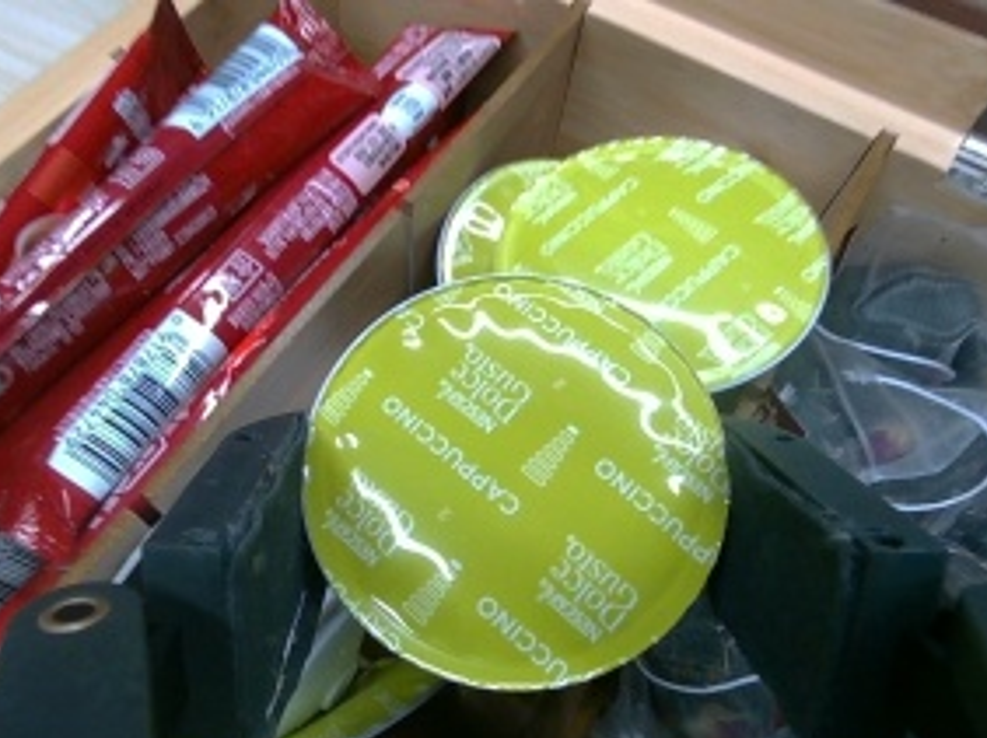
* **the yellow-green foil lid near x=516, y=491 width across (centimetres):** 4.9
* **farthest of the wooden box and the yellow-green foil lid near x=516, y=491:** wooden box
